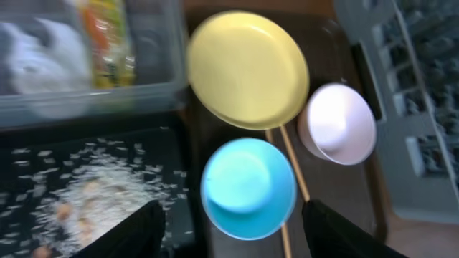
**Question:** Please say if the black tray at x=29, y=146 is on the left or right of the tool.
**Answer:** Left

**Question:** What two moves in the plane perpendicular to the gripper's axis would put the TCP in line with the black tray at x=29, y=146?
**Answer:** 9.0 in to the left, 2.4 in down

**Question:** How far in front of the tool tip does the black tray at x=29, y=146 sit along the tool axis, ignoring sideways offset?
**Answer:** Roughly 6.1 in

